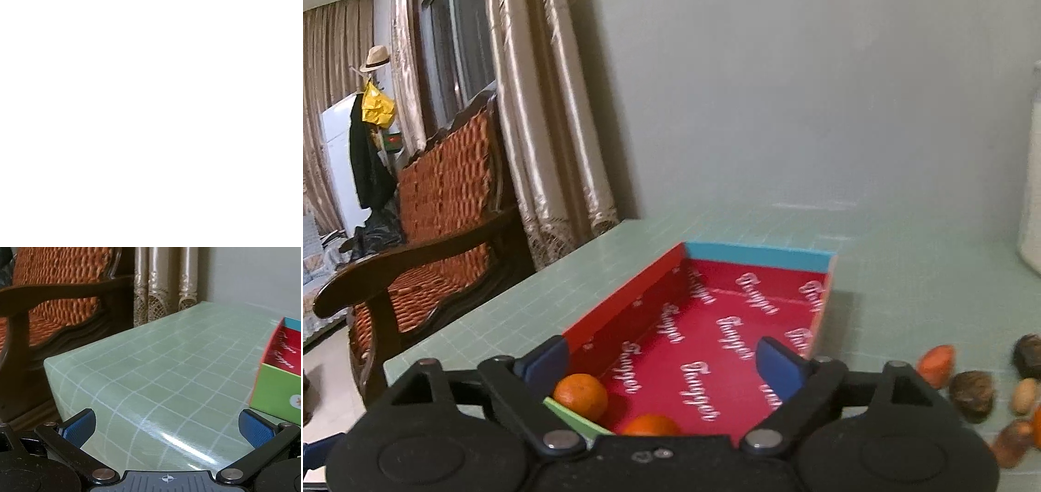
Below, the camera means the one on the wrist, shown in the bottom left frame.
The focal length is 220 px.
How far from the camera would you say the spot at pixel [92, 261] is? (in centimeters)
80.4 centimeters

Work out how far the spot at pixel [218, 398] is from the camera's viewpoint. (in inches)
9.9 inches

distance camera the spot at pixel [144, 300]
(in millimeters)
710 millimeters

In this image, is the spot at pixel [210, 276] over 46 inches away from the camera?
no

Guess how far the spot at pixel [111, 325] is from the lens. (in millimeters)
818 millimeters

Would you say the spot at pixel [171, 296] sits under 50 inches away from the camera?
yes

